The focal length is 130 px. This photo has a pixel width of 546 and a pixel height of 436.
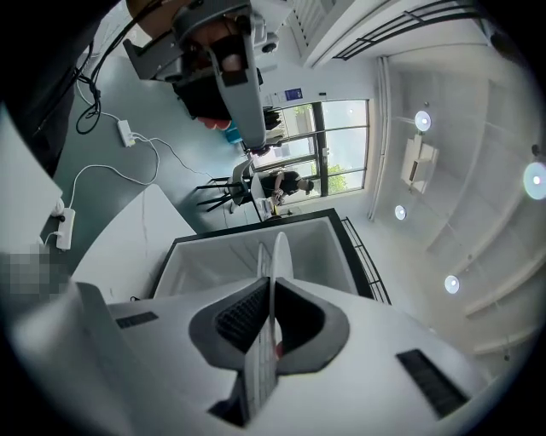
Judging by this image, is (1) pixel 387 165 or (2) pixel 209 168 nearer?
(2) pixel 209 168

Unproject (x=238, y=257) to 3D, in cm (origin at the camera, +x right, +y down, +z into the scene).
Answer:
(-9.2, 11.4, 32.5)

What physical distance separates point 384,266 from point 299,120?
561.2 cm

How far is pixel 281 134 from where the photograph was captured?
131.50 inches

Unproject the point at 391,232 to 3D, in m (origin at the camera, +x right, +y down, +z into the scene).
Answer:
(4.720, 0.733, 4.049)

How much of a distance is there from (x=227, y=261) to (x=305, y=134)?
14.825ft

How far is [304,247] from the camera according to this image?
29.8 centimetres

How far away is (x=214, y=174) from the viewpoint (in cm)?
215.6

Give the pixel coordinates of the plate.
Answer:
(279, 252)

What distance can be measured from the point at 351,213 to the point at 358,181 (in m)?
1.432

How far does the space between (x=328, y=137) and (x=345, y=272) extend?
4.735 metres

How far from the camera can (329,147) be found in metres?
3.891

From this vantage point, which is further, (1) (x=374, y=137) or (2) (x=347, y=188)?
(2) (x=347, y=188)

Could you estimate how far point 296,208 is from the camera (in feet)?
16.517

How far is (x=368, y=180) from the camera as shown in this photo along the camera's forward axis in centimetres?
430.1

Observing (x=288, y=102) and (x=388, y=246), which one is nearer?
(x=288, y=102)

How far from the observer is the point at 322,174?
4472 millimetres

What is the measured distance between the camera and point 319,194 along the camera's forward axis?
4.983m
